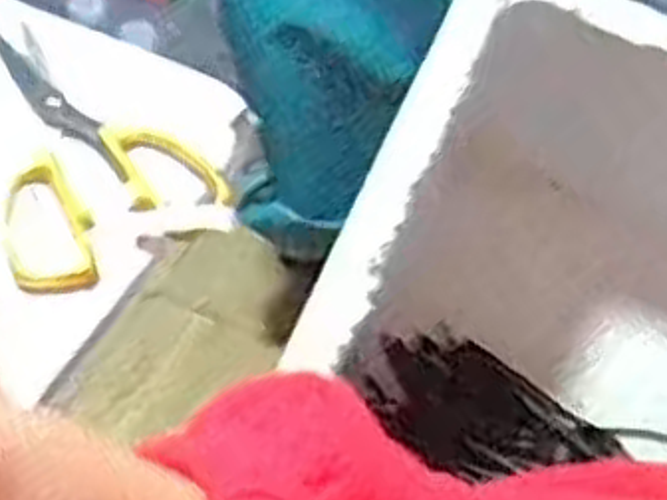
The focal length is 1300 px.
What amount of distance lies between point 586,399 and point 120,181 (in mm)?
380

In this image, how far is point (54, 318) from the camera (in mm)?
549

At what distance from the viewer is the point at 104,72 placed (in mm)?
645

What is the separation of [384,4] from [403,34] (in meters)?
0.025

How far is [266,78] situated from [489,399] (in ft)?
1.008

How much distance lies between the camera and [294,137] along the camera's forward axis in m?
0.975

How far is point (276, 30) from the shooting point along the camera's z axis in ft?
3.003

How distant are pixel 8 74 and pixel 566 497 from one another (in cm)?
37.6

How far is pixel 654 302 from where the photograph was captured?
885mm

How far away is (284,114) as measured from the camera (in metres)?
0.965

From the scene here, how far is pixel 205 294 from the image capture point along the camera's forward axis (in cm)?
119.3

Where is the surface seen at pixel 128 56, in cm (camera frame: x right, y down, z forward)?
(-10.5, -9.9, 65.8)

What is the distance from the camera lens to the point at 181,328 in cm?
118.1

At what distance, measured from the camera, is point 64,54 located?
0.649 meters

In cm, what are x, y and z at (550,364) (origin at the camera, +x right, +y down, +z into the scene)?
(15.8, 8.2, 95.3)

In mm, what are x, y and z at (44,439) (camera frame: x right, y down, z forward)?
(-61, 40, 279)
